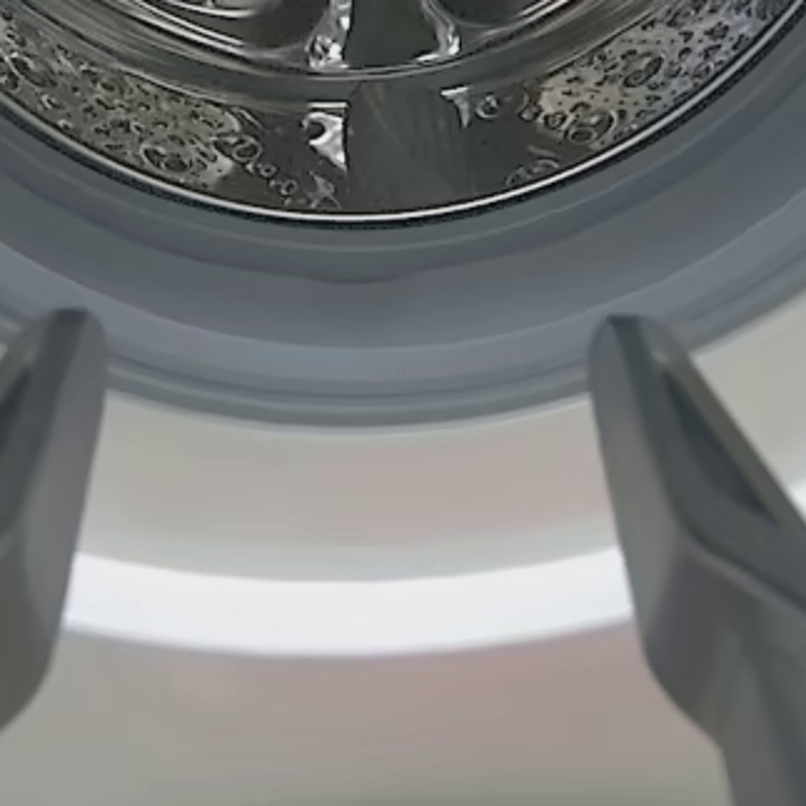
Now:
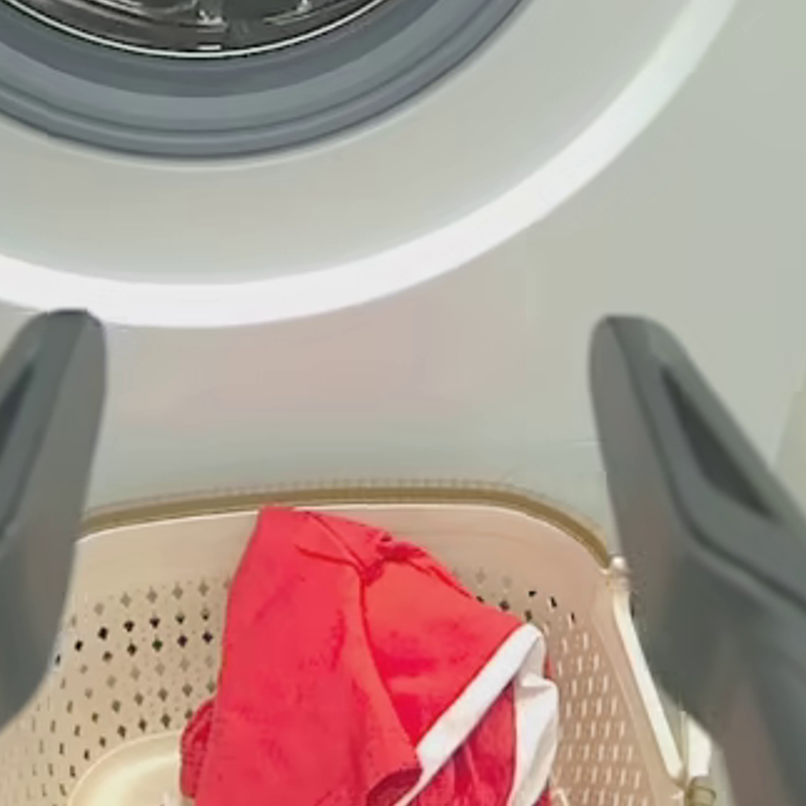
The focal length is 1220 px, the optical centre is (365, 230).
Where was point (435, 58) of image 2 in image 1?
[736, 296]
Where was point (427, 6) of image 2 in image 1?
[737, 222]
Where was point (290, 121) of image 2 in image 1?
[494, 375]
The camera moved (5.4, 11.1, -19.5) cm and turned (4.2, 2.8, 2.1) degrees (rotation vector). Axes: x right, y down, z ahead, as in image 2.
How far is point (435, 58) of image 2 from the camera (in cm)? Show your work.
Match in image 1: (736, 296)
Lens distortion: small
Corrected for the turn = (736, 296) rotated by (-4.2, -2.8, -2.1) degrees = (678, 372)
Shift in y = 372 - 58 = 314 px
Pixels from centre = 372 - 230 = 142 px
Depth = (focal length · move down - pixels from centre · move ahead) / shift = (1220 · 11.1 - 142 · (-19.5)) / 314 = (13542 - (-2769)) / 314 = 16311 / 314 = 51.9 cm
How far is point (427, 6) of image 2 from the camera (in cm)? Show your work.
Match in image 1: (737, 222)
Lens distortion: small
Corrected for the turn = (737, 222) rotated by (-4.2, -2.8, -2.1) degrees = (674, 299)
Shift in y = 299 - 6 = 293 px
Pixels from centre = 299 - 230 = 69 px
Depth = (focal length · move down - pixels from centre · move ahead) / shift = (1220 · 11.1 - 69 · (-19.5)) / 293 = (13542 - (-1345.5)) / 293 = 14887.5 / 293 = 50.8 cm
